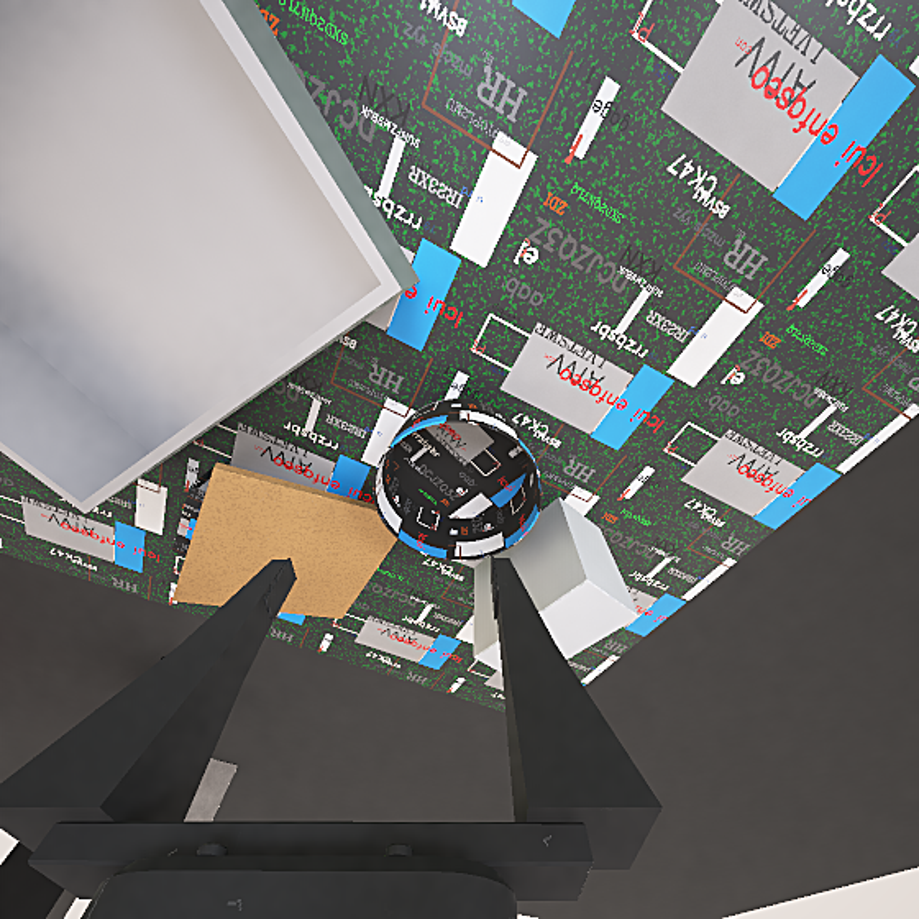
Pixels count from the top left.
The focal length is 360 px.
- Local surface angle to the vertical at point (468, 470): 90 deg
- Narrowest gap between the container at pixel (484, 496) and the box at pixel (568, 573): 2.5 cm
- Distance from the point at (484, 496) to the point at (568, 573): 9.1 cm
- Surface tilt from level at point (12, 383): 90 deg
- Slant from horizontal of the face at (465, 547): 87 deg
